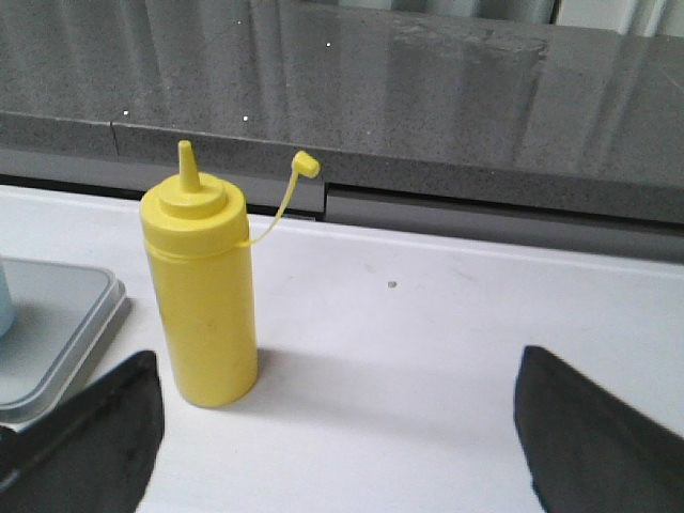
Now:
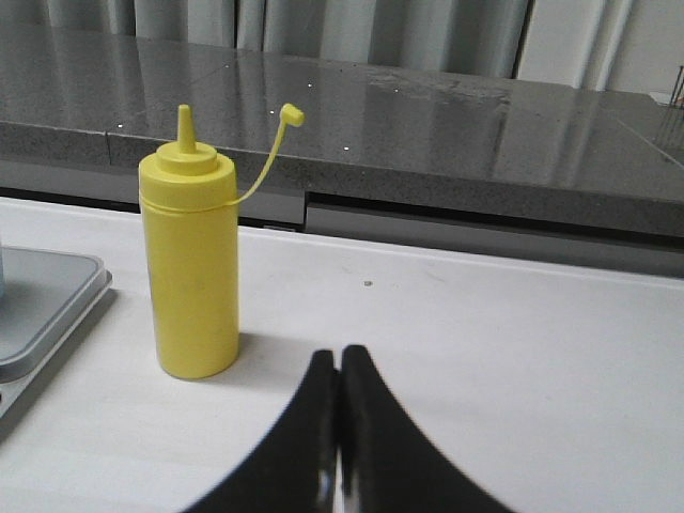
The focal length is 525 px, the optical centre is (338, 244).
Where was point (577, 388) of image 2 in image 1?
hidden
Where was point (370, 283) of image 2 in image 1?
[394, 284]
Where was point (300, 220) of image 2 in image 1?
[320, 208]
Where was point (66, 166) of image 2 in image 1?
[74, 155]
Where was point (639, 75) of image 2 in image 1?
out of view
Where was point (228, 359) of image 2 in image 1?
[246, 386]
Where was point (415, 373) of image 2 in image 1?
[442, 396]
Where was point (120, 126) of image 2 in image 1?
[125, 113]
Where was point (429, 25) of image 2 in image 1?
out of view
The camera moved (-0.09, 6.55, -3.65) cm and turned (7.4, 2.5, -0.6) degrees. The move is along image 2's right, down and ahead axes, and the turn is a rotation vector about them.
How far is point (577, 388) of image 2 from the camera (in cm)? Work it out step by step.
In image 1: hidden, so can't triangulate
Depth ≈ 42.9 cm
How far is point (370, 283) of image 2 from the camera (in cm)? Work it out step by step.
In image 1: (394, 284)
Lens distortion: small
Corrected for the turn = (394, 284) rotated by (-7.4, -2.5, 0.6) degrees = (371, 353)
Parallax in y = 353 − 283 = 70 px
Pixels from centre = 353 − 244 = 109 px
Depth = (focal length × move down − pixels from centre × move ahead) / parallax = (525 × 6.55 − 109 × (-3.65)) / 70 = (3438.75 − (-397.85)) / 70 = 3836.6 / 70 = 54.8 cm
